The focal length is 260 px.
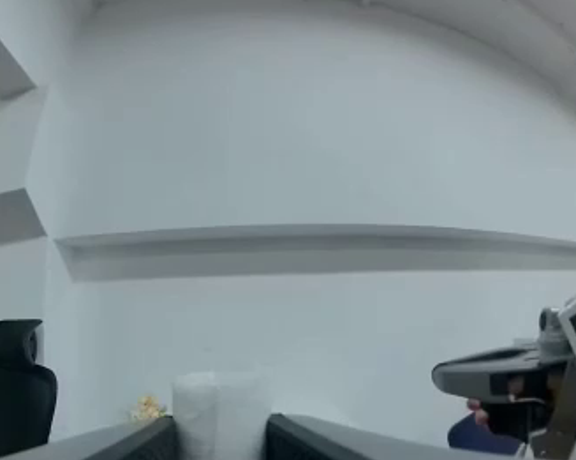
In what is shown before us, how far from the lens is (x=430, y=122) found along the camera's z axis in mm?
1301

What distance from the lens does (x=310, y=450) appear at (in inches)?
2.75

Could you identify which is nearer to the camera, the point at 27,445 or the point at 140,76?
the point at 27,445

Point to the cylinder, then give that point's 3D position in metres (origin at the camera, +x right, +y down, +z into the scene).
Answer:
(221, 446), at (-0.021, 0.082, 0.078)

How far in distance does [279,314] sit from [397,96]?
117.4cm

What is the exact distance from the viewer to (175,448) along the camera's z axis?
0.08 metres

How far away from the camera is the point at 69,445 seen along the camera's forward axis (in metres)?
0.05

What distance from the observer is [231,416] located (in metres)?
0.08

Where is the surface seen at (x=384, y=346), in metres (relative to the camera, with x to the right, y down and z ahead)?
(0.423, 0.461, 1.056)

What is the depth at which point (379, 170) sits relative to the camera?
1.11 metres

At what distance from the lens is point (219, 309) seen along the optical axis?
0.94 m

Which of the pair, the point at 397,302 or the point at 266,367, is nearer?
the point at 266,367

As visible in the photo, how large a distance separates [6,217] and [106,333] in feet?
1.95

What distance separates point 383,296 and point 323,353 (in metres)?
0.35

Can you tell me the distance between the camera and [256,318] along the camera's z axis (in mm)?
967

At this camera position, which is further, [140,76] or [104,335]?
[140,76]

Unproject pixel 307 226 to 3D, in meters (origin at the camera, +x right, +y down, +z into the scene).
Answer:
(0.070, -0.013, 0.994)

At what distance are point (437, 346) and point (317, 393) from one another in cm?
60.5
